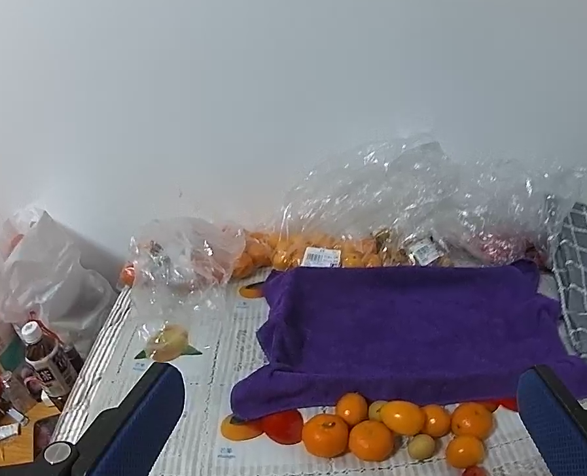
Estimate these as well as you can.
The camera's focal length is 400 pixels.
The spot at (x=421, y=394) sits 36.8 cm from the camera.
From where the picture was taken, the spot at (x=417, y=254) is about 58.0 cm away.
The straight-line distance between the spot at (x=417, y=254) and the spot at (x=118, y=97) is 55.3 cm.
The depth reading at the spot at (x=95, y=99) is 60.9 cm.
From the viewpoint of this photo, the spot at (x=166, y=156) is 65.7 cm away.
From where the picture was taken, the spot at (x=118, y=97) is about 61.0 cm away.
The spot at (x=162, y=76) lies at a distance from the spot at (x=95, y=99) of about 13.2 cm.
